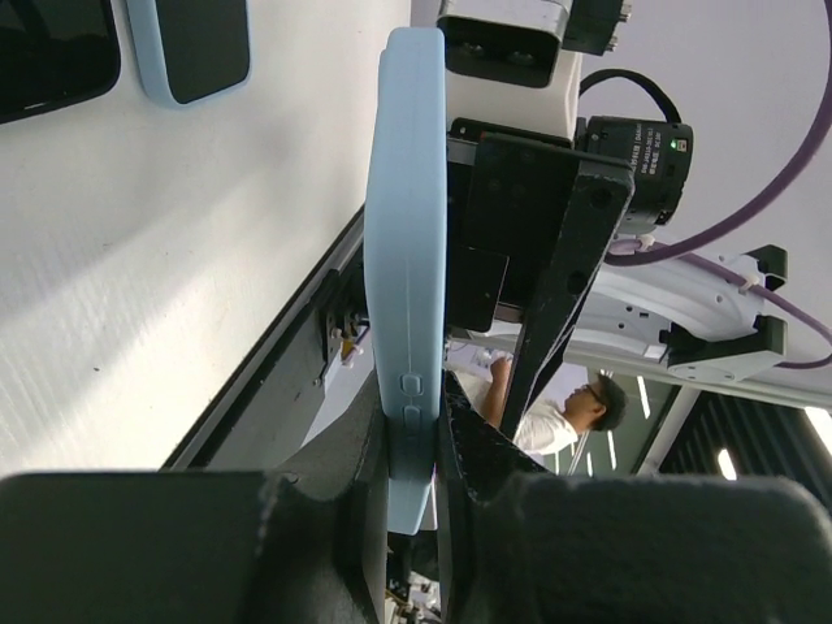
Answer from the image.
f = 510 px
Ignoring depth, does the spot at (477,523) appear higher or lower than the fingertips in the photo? lower
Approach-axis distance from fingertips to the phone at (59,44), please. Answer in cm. 8.9
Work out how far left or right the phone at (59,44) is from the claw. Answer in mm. 110 to the left
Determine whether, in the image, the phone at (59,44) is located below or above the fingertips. above
